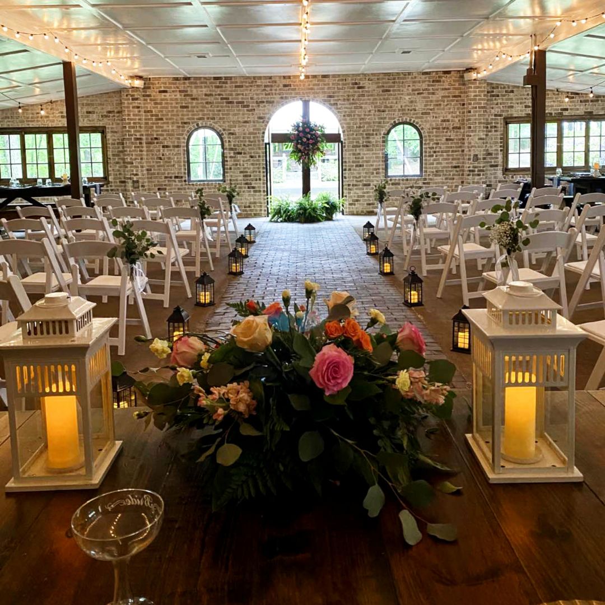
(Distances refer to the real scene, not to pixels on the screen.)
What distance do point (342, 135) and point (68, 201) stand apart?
893cm

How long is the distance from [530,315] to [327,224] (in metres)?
14.0

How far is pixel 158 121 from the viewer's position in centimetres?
1755

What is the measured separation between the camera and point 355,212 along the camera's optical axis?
17.9 meters

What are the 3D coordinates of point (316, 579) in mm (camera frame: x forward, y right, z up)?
(1156, 24, -460)

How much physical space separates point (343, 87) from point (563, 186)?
8011 mm

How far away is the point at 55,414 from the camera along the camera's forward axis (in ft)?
4.89

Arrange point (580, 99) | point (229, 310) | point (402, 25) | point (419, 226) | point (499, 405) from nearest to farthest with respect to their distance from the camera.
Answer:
point (499, 405), point (229, 310), point (419, 226), point (402, 25), point (580, 99)

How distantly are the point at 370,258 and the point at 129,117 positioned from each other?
10079 millimetres

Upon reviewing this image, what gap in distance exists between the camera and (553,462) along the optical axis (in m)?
1.49

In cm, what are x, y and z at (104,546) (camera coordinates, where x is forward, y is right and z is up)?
(99, -28, -35)

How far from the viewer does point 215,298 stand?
286 inches

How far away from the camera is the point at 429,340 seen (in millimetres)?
5312

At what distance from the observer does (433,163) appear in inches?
696

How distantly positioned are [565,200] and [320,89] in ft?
23.8

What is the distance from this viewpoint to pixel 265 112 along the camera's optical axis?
17531mm

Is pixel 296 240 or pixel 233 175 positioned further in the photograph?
pixel 233 175

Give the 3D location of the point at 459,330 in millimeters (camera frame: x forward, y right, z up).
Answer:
(4891, 1099, -199)

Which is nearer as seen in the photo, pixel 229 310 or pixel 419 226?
pixel 229 310

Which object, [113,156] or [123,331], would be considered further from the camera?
[113,156]

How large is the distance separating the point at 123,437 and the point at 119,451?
4.3 inches

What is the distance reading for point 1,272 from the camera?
219 inches

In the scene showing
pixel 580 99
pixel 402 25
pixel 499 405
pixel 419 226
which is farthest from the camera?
pixel 580 99
